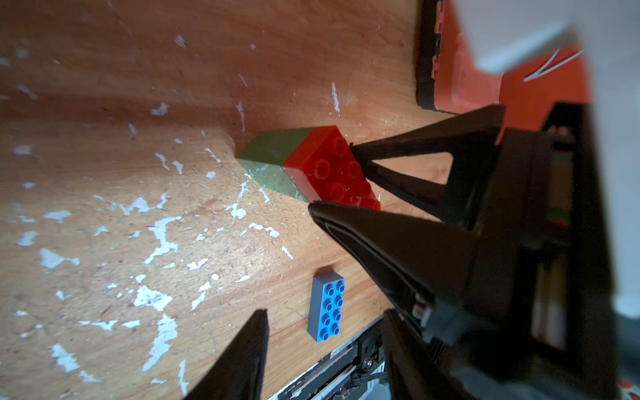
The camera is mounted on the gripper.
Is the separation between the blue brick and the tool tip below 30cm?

Yes.

